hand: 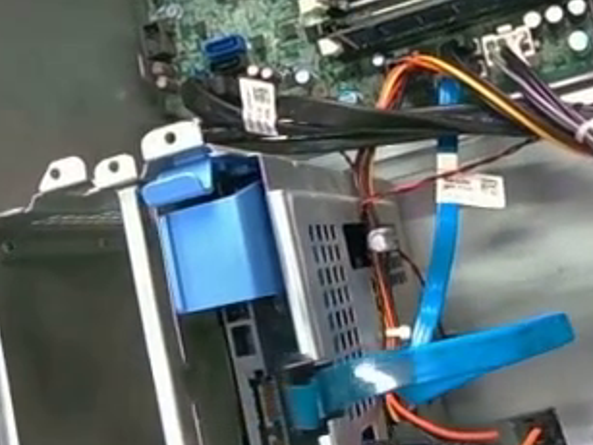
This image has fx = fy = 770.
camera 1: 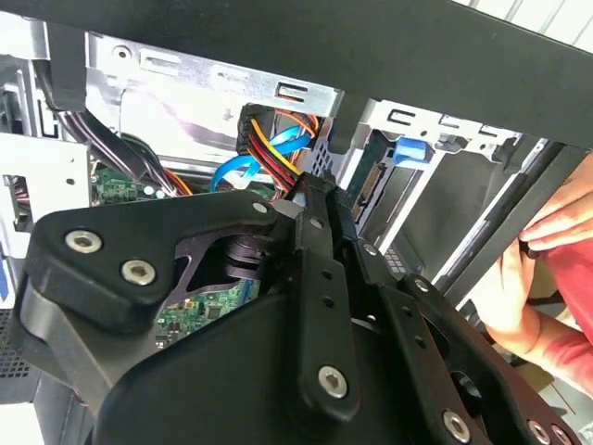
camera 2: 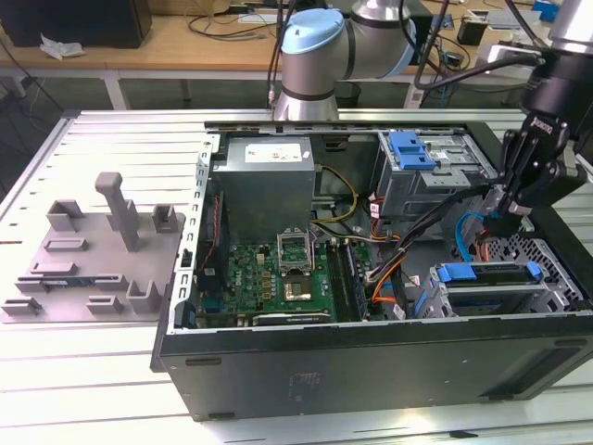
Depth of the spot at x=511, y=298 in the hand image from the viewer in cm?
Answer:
From the lens, the spot at x=511, y=298 in the hand image is about 32.6 cm away.
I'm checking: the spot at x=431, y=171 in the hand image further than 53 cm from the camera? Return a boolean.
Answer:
false
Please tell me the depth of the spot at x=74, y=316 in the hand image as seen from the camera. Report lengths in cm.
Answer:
Judging by eye, the spot at x=74, y=316 in the hand image is 27.6 cm from the camera.
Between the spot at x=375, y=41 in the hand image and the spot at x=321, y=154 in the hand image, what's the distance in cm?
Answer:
Taking depth into account, the spot at x=375, y=41 in the hand image and the spot at x=321, y=154 in the hand image are 6.4 cm apart.
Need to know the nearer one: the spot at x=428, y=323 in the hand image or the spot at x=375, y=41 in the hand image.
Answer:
The nearer to the camera, of the spot at x=428, y=323 in the hand image and the spot at x=375, y=41 in the hand image, is the spot at x=428, y=323 in the hand image.
